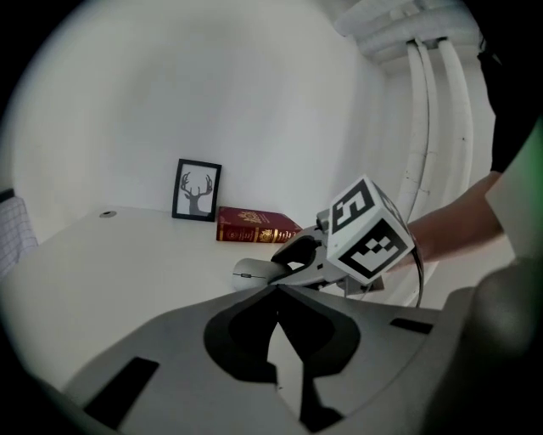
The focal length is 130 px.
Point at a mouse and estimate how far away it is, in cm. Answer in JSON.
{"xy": [251, 272], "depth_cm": 19.4}
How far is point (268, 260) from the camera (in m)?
0.31
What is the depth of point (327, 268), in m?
0.14
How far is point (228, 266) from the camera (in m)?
0.25
